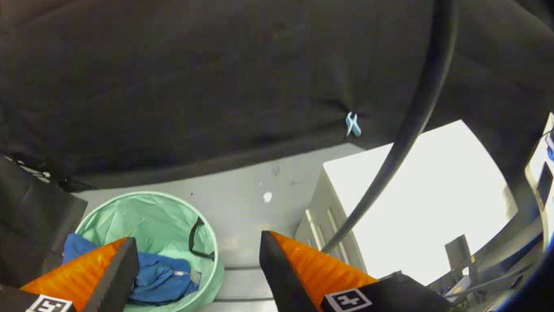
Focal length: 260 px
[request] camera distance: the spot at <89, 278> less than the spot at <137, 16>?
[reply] yes
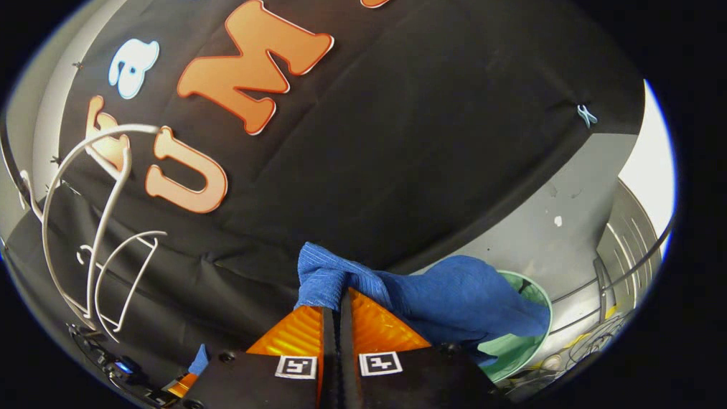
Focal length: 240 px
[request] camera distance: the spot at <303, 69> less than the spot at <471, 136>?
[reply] yes
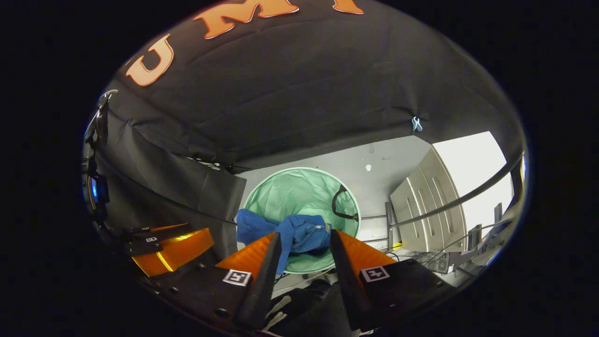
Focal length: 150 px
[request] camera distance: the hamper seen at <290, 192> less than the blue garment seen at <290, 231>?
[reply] no
